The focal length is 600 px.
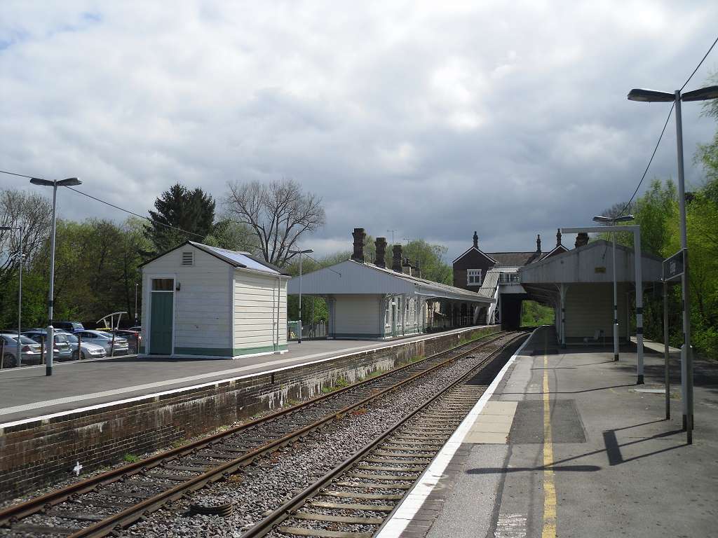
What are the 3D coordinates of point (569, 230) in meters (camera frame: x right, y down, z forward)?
(5.37, -0.99, 15.42)

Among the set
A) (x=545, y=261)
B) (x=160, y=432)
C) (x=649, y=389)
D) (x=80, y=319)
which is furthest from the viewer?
(x=80, y=319)

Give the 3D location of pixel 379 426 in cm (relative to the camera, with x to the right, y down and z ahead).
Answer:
(40, 301, 1157)

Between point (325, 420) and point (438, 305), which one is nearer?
point (325, 420)

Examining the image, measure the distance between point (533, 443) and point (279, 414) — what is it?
5.44 m

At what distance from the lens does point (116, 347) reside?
25234 millimetres

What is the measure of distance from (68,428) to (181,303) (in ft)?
32.8

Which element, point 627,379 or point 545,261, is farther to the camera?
point 545,261

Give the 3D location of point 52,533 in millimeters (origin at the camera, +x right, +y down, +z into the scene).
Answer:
(-2945, 2547, 5820)

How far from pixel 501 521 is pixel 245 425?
6.35 meters

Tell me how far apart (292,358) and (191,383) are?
701 centimetres

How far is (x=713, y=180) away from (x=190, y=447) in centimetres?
2097

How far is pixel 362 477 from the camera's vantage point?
776 centimetres

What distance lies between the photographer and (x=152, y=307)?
1808cm

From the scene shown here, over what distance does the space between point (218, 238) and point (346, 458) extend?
150 ft

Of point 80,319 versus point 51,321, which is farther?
point 80,319

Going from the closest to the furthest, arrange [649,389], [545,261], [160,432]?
[160,432] → [649,389] → [545,261]

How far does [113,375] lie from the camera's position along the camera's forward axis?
1359cm

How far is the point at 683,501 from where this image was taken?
19.7 feet

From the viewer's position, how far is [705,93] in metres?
9.22

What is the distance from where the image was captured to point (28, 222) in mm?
46812

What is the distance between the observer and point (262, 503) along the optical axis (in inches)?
266

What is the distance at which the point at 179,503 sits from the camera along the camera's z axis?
267 inches
